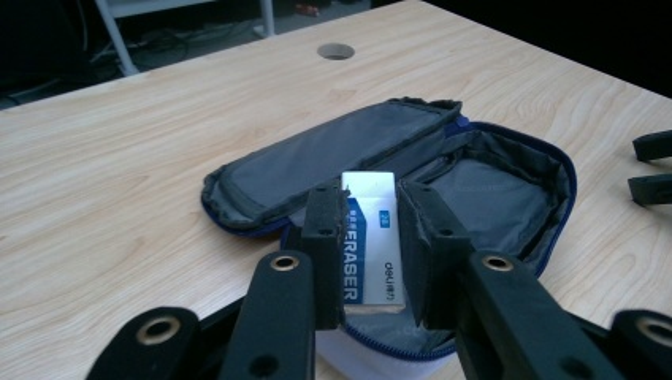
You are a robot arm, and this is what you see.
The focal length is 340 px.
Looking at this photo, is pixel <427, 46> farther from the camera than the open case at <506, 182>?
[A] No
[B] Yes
B
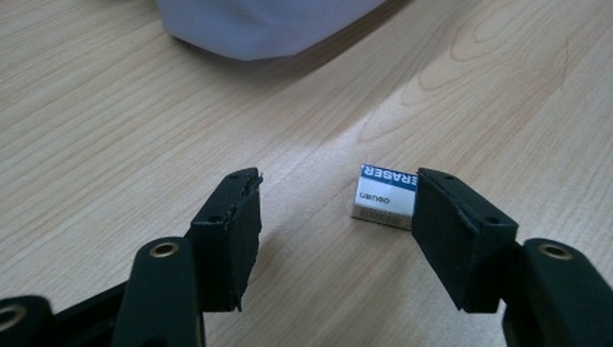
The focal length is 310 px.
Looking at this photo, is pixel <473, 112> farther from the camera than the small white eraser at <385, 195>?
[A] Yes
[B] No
A
